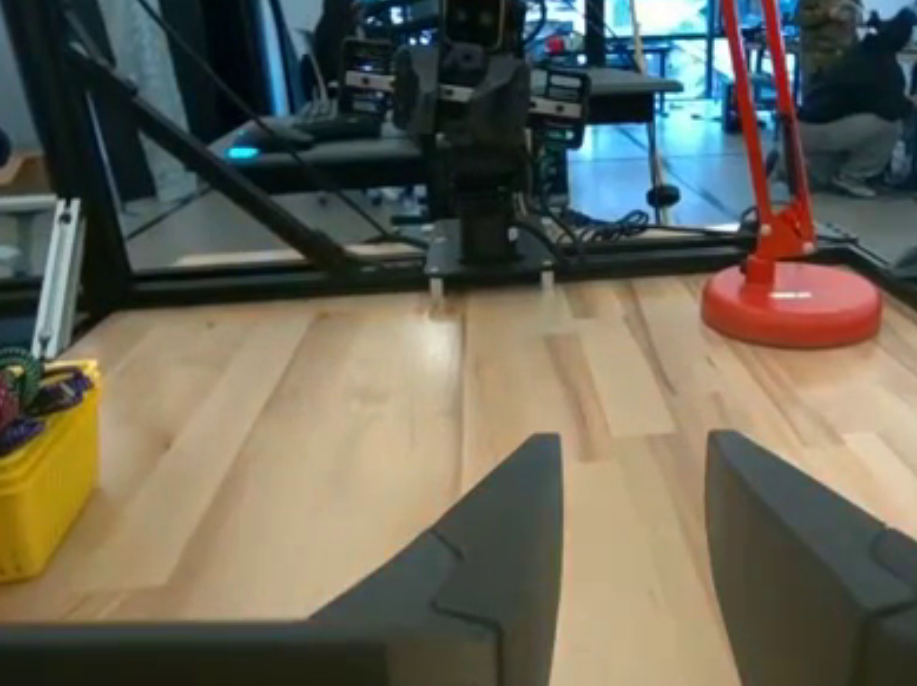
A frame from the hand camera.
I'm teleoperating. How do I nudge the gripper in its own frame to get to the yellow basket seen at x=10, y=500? left by 10.2 inches, down by 5.2 inches and forward by 7.6 inches
